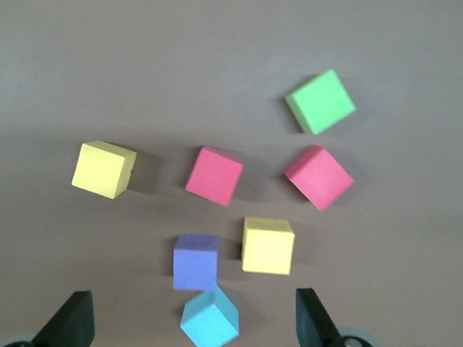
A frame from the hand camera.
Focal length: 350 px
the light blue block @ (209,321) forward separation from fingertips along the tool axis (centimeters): 30
